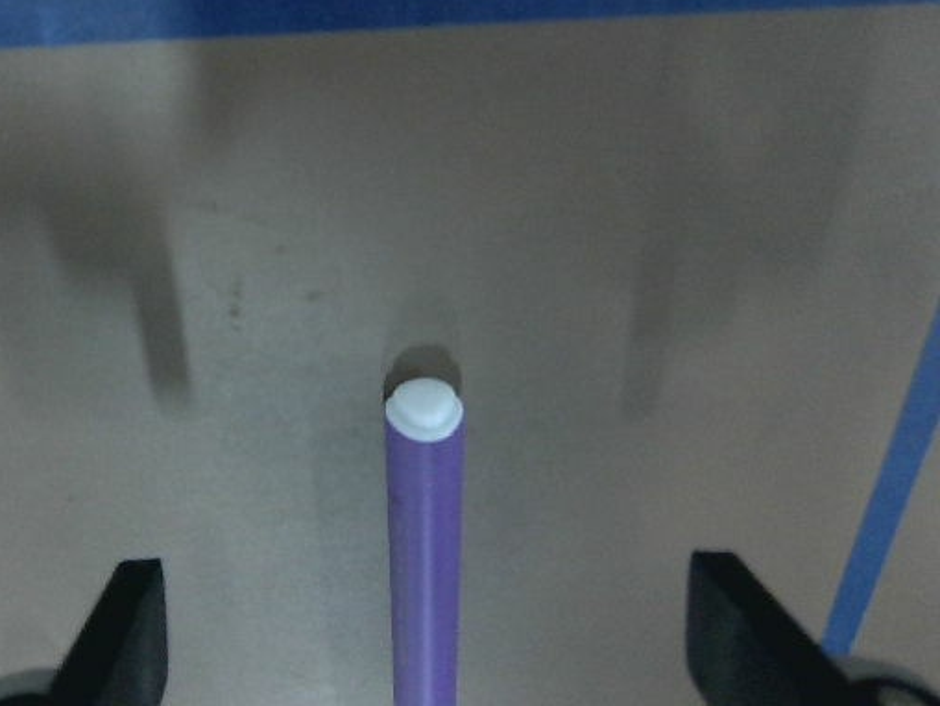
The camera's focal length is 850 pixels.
the purple pen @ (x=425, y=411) distance (gripper tips): 1.2 inches
